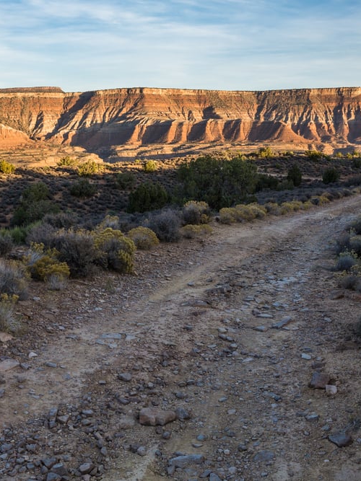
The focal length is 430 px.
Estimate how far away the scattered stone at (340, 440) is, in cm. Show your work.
Endpoints: (327, 438), (352, 438)
Physical size ≈ 20.5 cm
Apparent size = 352 - 327 = 25 px
Distance from the camera = focal length × physical size / apparent size = 430 × 20.5 / 25 = 352.6 cm
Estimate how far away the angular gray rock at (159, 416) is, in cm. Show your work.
Endpoints: (137, 416), (176, 418)
Physical size ≈ 36.2 cm
Apparent size = √((176 - 137)² + (418 - 416)²) = 39 px
Distance from the camera = focal length × physical size / apparent size = 430 × 36.2 / 39 = 399.1 cm
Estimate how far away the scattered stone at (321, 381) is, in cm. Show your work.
Endpoints: (309, 380), (330, 380)
Physical size ≈ 21.8 cm
Apparent size = 330 - 309 = 21 px
Distance from the camera = focal length × physical size / apparent size = 430 × 21.8 / 21 = 446.4 cm
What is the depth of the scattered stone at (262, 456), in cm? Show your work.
Endpoints: (253, 457), (274, 456)
Physical size ≈ 16.9 cm
Apparent size = √((274 - 253)² + (457 - 456)²) = 21 px
Distance from the camera = focal length × physical size / apparent size = 430 × 16.9 / 21 = 346.0 cm
